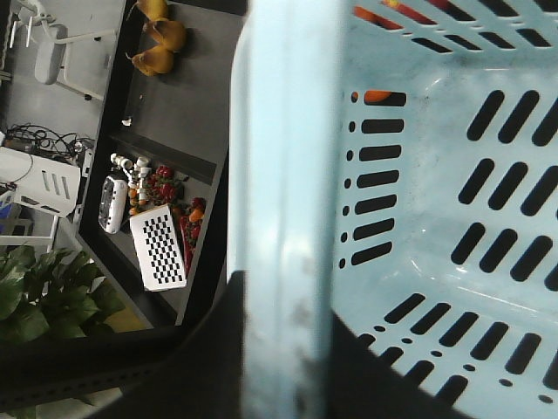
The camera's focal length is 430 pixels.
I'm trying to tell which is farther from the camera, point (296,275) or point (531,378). Point (531,378).
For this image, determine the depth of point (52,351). Approximately 74.7 cm.
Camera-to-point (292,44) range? Approximately 6.9 cm.
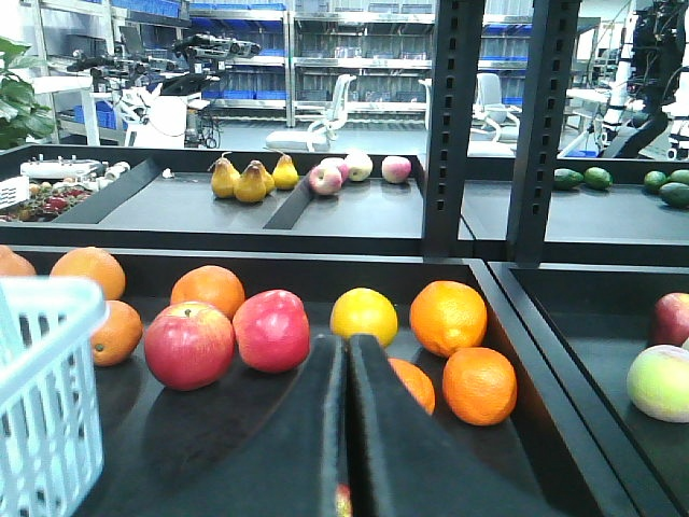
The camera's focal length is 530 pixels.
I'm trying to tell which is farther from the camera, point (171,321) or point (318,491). Point (171,321).
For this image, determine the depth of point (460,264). Approximately 78.9 cm.
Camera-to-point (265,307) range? Approximately 59.9 cm.
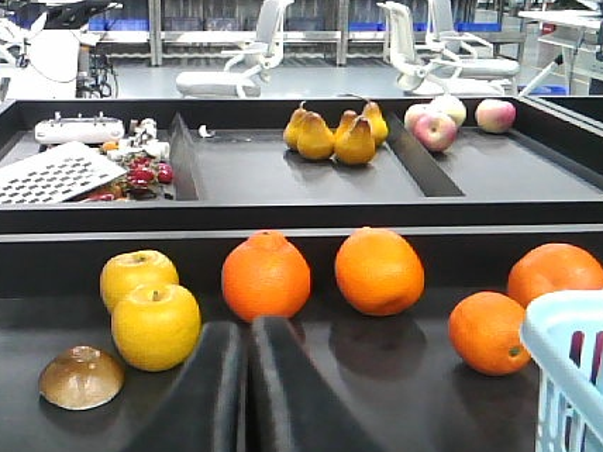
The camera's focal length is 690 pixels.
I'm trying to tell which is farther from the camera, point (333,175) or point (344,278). Point (333,175).
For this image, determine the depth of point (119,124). Approximately 135.7 cm.
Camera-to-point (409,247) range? Approximately 75.9 cm.
